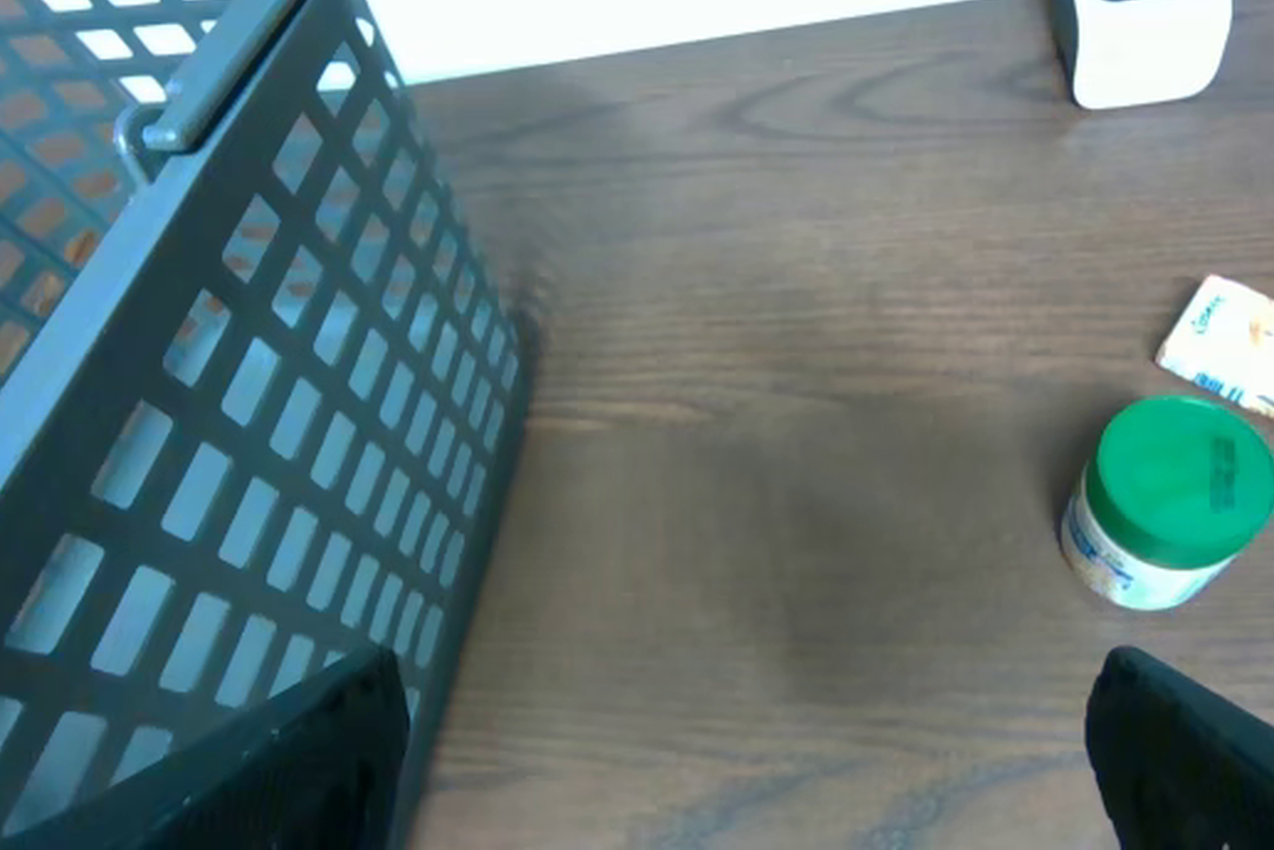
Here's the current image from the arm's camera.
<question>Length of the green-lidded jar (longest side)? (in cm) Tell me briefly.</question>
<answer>Based on the photo, the length of the green-lidded jar is estimated at 9.6 cm.</answer>
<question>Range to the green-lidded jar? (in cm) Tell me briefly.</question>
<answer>The estimated depth of the green-lidded jar from the camera is 30.5 cm.</answer>
